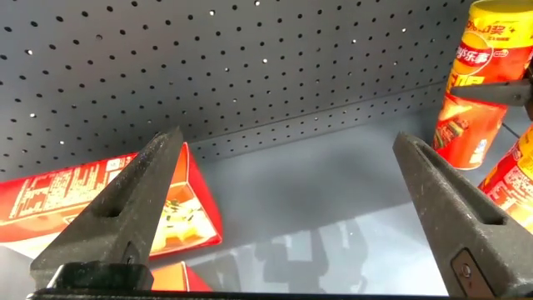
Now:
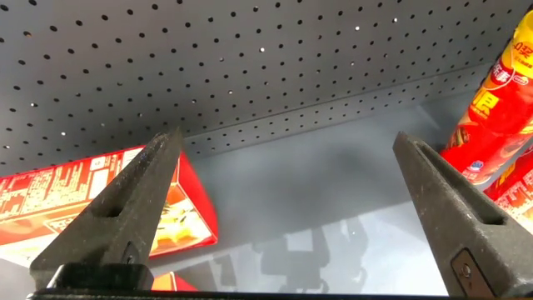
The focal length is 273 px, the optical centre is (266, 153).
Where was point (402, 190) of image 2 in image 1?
[401, 192]
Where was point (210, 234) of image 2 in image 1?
[215, 234]
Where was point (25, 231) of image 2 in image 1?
[45, 227]
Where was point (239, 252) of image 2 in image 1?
[242, 251]
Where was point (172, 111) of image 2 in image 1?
[180, 117]
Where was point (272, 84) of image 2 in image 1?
[274, 93]
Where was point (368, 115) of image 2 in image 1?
[366, 122]
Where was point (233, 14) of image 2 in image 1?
[239, 29]
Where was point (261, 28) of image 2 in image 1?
[265, 41]
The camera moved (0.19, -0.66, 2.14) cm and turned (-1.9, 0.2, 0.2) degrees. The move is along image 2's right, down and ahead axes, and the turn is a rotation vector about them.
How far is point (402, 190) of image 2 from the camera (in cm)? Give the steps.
In image 1: (401, 192)
Lens distortion: small
Corrected for the turn = (401, 192) rotated by (1.9, -0.2, -0.2) degrees = (399, 182)
Shift in y = 182 − 190 = -8 px, too small to triangulate
Depth by eye ≈ 37.7 cm
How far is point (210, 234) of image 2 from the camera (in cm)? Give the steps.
In image 1: (215, 234)
Lens distortion: small
Corrected for the turn = (215, 234) rotated by (1.9, -0.2, -0.2) degrees = (215, 224)
Shift in y = 224 − 234 = -10 px
Pixels from centre = 224 − 153 = 71 px
Depth = (focal length × move down − pixels from centre × move ahead) ÷ shift = (273 × (-0.66) − 71 × 2.14) ÷ (-10) = (-180.18 − 151.94) ÷ (-10) = -332.12 ÷ (-10) = 33.2 cm
